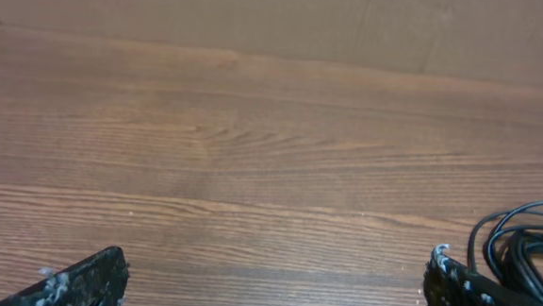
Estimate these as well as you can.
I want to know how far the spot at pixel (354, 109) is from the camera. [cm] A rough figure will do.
Approx. 48 centimetres.
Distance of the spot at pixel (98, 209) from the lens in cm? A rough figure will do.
Approx. 29 centimetres.
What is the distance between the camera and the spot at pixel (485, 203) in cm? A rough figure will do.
Approx. 35 centimetres.
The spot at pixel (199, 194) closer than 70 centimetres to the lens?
Yes.
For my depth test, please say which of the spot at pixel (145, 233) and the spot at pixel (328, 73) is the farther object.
The spot at pixel (328, 73).
